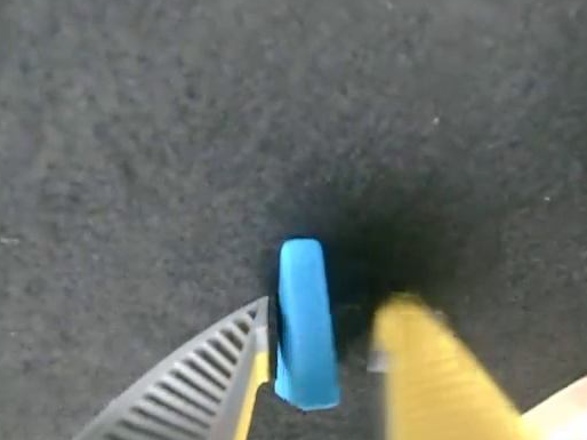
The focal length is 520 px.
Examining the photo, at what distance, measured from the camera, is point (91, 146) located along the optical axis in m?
0.101

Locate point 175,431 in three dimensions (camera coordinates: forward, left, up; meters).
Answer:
(0.084, 0.019, -0.034)

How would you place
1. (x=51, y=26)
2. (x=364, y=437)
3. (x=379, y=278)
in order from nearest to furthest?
(x=51, y=26) < (x=379, y=278) < (x=364, y=437)

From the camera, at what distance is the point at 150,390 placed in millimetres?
92

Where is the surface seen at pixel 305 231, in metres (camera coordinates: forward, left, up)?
(0.109, -0.003, -0.002)

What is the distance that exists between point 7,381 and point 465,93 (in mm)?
135

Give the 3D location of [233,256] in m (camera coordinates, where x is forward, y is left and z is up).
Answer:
(0.114, 0.013, -0.008)

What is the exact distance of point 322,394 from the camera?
4.17 inches

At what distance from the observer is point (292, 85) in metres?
0.092

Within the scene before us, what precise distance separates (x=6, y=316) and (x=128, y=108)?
0.067m

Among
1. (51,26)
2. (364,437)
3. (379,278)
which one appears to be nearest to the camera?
(51,26)

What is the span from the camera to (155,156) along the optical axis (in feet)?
0.332

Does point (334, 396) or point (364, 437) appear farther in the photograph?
point (364, 437)

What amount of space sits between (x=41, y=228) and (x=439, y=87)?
0.086 meters

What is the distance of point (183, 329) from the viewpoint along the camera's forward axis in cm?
12.7

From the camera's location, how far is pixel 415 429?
3.27 inches

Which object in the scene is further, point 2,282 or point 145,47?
point 2,282

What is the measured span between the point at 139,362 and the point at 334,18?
3.83 inches

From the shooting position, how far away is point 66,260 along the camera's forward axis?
0.383 ft

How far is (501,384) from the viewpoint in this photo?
132mm

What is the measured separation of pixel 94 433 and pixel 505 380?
0.323 feet

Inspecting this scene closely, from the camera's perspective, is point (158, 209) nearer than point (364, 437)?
Yes

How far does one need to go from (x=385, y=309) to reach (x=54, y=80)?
3.18 inches
